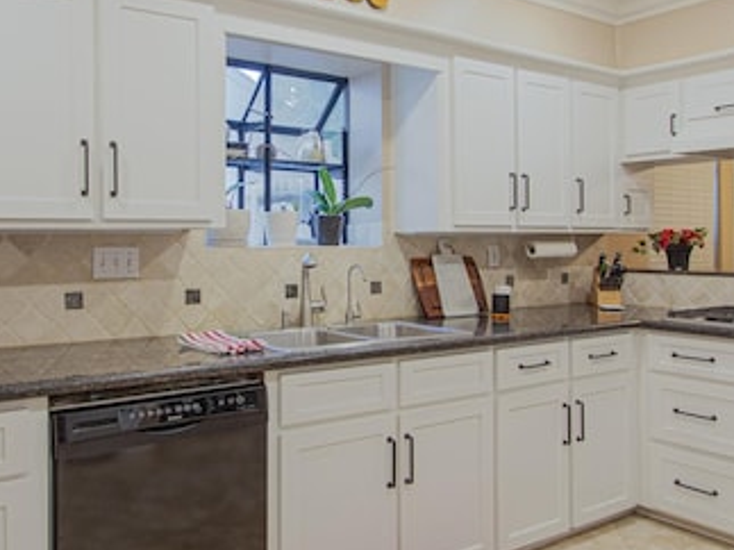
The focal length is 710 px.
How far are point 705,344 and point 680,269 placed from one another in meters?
0.89

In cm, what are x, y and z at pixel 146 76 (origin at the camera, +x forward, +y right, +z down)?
(228, -74, -66)

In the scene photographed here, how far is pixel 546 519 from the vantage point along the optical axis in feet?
10.1

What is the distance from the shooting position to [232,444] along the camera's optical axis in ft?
6.93

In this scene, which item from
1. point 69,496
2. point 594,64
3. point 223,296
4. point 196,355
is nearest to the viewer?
point 69,496

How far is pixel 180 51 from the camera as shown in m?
2.34

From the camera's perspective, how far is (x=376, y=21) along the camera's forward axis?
291 cm

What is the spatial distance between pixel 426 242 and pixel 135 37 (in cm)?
178

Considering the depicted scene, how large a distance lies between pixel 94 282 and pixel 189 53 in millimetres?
886

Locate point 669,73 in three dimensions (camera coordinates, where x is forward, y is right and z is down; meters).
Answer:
(3.74, 1.55, -1.04)

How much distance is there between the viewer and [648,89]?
383cm

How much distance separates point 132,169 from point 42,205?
0.31m

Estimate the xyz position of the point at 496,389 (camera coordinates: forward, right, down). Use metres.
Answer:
(2.86, 0.50, 0.45)

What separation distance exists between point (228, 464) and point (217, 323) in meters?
0.81

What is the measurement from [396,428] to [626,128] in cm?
233

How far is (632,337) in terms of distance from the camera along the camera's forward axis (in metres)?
3.42

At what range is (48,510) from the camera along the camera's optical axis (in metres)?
1.83

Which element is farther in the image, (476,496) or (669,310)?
(669,310)

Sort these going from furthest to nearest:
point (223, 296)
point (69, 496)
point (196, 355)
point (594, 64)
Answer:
point (594, 64), point (223, 296), point (196, 355), point (69, 496)

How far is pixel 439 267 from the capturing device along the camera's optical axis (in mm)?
3532

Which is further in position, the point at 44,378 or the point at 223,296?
the point at 223,296

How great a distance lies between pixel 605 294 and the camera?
3.64 m

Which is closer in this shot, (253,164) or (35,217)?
(35,217)
